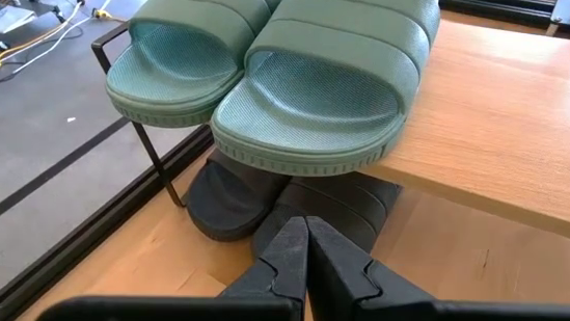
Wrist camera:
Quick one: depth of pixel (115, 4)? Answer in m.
That's 2.551 m.
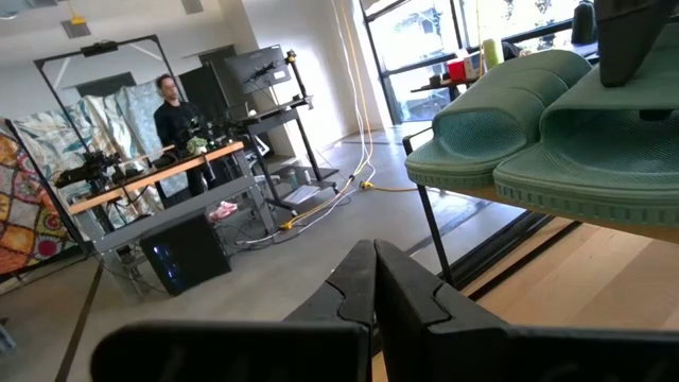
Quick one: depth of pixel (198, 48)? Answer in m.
That's 3.487 m.
